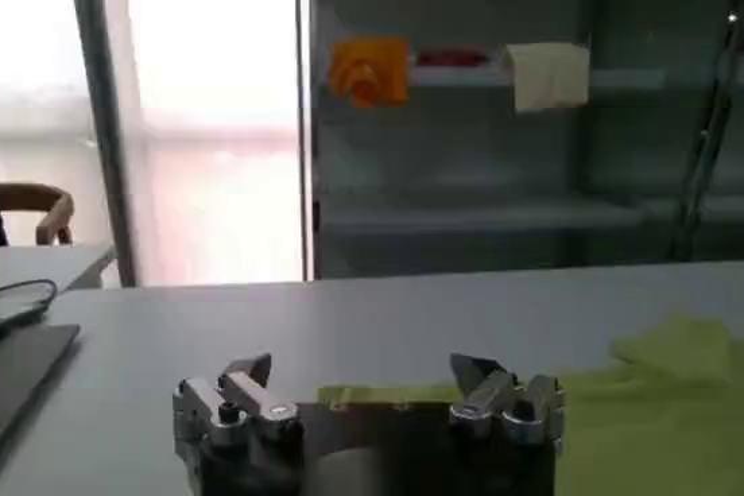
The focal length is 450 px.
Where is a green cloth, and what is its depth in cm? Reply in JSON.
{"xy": [665, 414], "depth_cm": 33.8}
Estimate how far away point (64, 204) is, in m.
1.310
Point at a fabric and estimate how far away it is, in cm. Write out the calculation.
Position in the image: (368, 72)
Edges: (329, 72), (407, 72)
Apparent span = 407 - 329 = 78 px
Physical span ≈ 18.2 cm
Depth = focal length · physical span / apparent span = 450 · 18.2 / 78 = 105.0 cm
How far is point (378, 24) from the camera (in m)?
1.359
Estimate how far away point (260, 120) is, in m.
1.591
